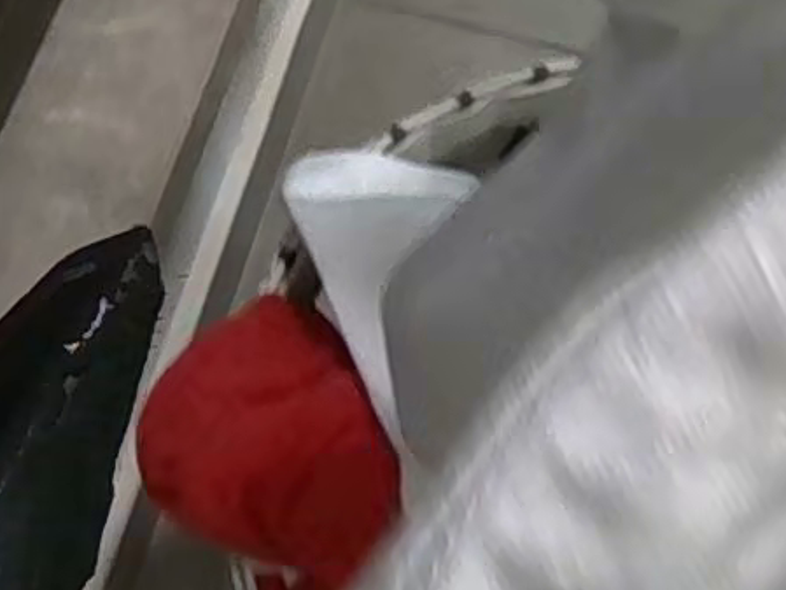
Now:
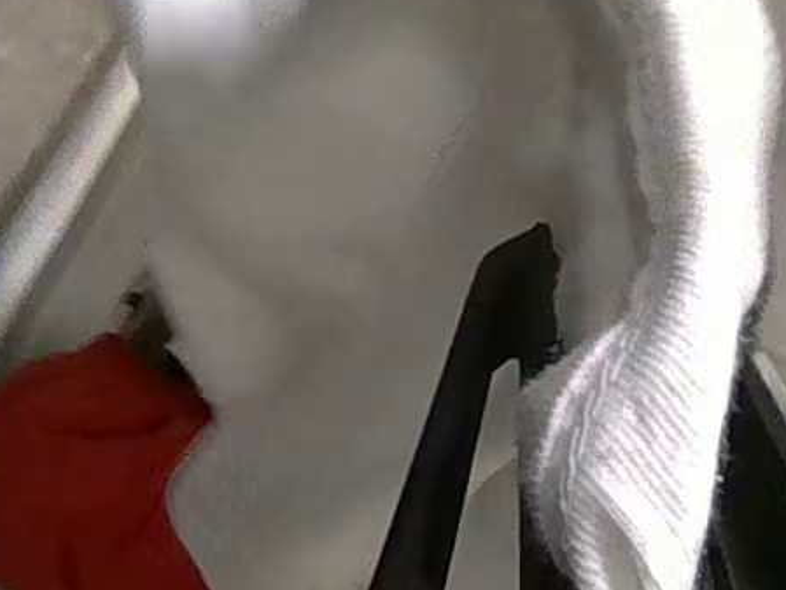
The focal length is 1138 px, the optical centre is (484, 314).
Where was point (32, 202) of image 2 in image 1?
[202, 158]
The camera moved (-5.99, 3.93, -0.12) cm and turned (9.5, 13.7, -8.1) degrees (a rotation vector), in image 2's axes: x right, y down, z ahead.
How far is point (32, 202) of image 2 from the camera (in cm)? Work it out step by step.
In image 1: (202, 158)
Lens distortion: small
Corrected for the turn = (202, 158) rotated by (-9.5, -13.7, 8.1) degrees = (-91, 281)
Disparity in x = -91 − 32 = -123 px
Pixels from centre = -91 − 484 = -575 px
Depth = (focal length × move right − pixels from centre × move ahead) / disparity = (1138 × (-5.99) − (-575) × (-0.12)) / (-123) = (-6816.62 − 69) / (-123) = -6885.62 / (-123) = 56.0 cm
